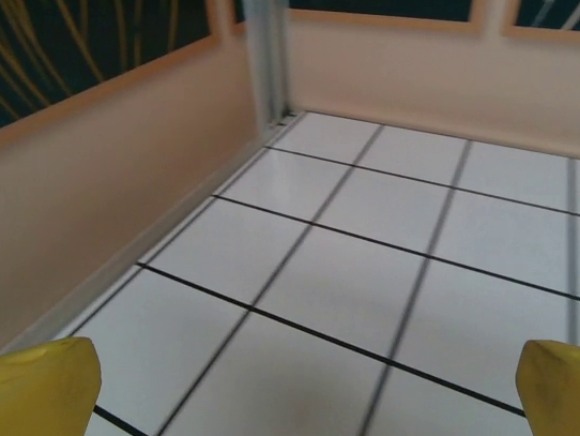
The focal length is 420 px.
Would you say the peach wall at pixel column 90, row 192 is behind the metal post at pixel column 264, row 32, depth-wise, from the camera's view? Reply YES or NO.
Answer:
NO
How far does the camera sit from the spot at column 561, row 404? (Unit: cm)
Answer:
about 7.9 cm
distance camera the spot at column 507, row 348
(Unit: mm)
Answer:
about 259 mm
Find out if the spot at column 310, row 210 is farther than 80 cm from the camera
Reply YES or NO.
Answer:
NO
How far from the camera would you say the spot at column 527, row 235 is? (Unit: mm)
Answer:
about 336 mm
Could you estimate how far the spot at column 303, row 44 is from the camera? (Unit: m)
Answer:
about 0.533 m
